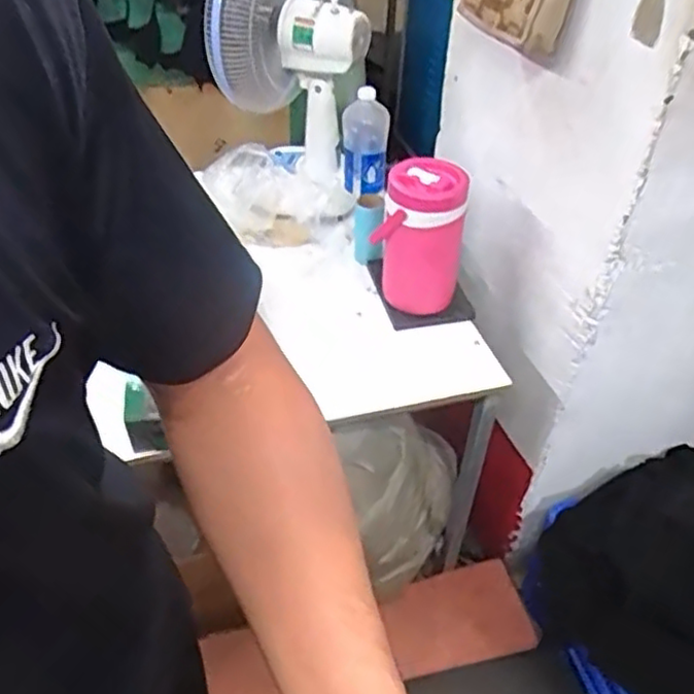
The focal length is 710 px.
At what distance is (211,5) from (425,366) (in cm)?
75.5

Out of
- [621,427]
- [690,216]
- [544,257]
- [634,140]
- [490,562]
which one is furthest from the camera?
[490,562]

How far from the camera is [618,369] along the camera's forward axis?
1.333 m

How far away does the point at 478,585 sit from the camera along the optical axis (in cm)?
168.5

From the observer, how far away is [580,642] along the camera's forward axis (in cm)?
146.4

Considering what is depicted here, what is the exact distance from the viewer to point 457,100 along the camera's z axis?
1.429 meters

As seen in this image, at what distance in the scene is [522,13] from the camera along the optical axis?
1051 millimetres

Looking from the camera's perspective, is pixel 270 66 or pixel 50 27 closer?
pixel 50 27

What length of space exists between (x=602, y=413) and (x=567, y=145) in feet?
1.780

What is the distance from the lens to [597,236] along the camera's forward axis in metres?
1.145

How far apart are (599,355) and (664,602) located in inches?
18.41

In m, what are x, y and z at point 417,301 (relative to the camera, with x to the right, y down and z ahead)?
(0.136, -0.088, 1.363)

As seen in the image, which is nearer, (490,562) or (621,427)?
(621,427)

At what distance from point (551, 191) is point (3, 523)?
115.4 centimetres

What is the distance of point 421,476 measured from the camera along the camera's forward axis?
4.730ft

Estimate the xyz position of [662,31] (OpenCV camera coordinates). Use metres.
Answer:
(0.409, -0.409, 0.918)

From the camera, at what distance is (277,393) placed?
393 mm

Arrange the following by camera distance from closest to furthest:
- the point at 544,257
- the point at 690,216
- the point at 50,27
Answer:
the point at 50,27
the point at 690,216
the point at 544,257

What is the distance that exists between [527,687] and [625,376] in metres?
0.685

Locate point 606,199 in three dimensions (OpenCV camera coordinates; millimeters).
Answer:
(404, -230, 1101)

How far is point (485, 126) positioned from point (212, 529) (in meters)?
1.150

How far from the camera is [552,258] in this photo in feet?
4.199

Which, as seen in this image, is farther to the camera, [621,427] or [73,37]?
[621,427]
